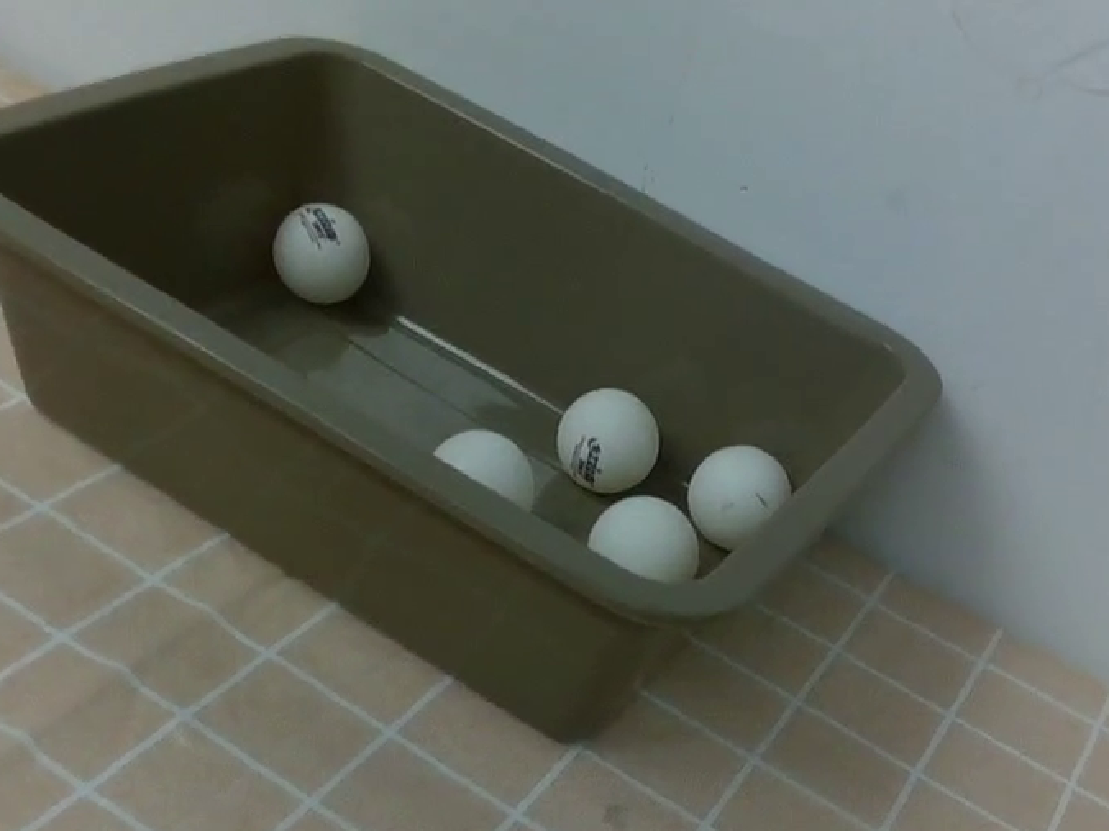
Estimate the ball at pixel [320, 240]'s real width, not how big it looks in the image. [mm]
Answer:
39mm
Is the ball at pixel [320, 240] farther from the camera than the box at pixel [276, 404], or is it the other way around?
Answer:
The ball
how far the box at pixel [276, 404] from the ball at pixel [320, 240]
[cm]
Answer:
20.7cm
